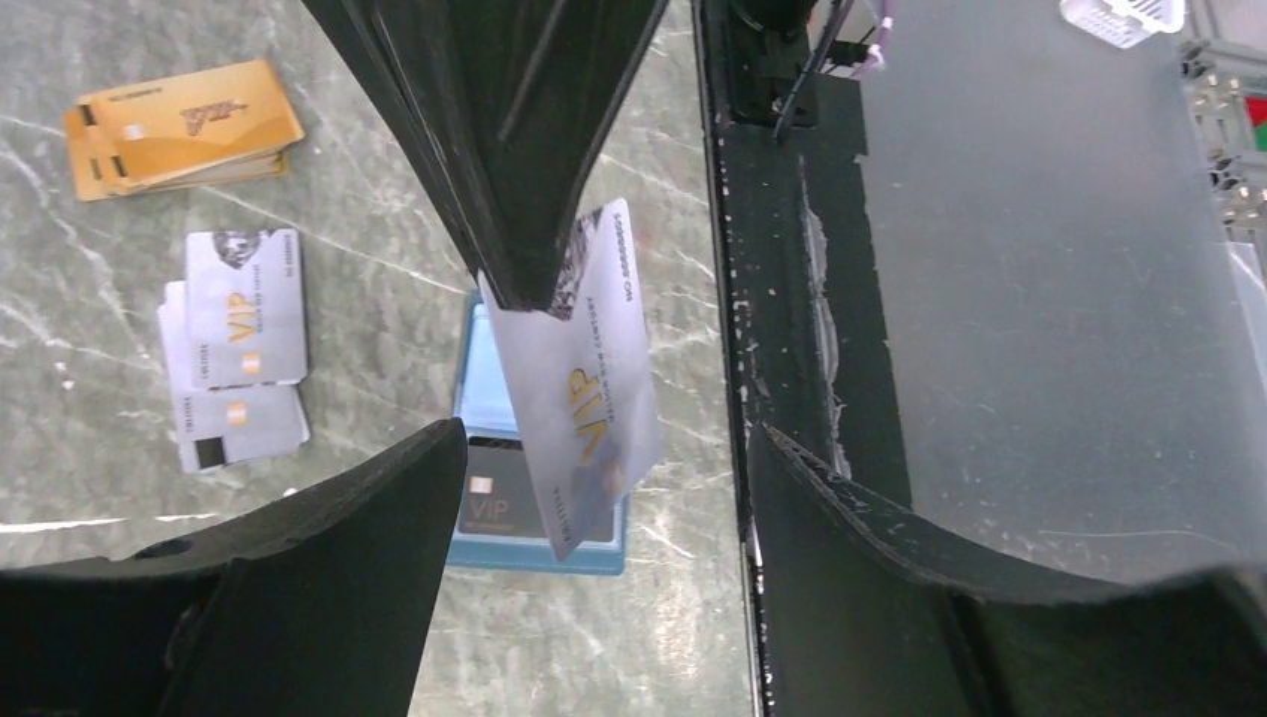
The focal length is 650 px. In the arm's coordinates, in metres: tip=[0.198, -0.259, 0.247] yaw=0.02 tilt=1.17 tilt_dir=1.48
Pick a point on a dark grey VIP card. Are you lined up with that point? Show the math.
Dark grey VIP card: at (499, 499)
Where the gripper would land if lowered vertically: (587, 450)
Gap right in the picture ~ -0.013 m
Gap up in the picture ~ -0.002 m
Picture right, in the arm's axes = (cos(yaw), sin(yaw)) = (cos(0.02), sin(0.02)) = (1.000, 0.020)
Picture up, in the arm's axes = (-sin(yaw), cos(yaw)) = (-0.020, 1.000)
Move = gap right * picture right + gap up * picture up = -0.013 * (1.000, 0.020) + (-0.002) * (-0.020, 1.000) = (-0.013, -0.002) m
Target = tip + move = (0.198, -0.259) + (-0.013, -0.002) = (0.185, -0.261) m
Distance to move = sqrt((-0.013)**2 + (-0.002)**2) = 0.013 m
Lined up (within 0.02 m)? 0.013 < 0.02, so yes
